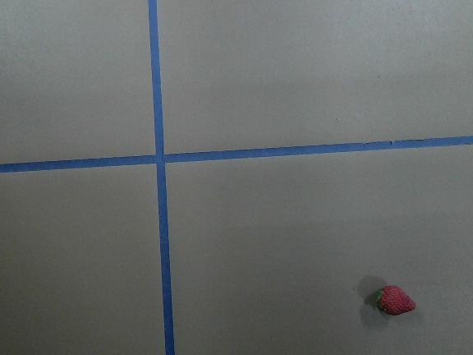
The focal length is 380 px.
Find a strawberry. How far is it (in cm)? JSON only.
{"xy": [393, 301], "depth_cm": 39.5}
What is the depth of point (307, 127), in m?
0.440
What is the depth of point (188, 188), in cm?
43.2
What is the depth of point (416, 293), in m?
0.425
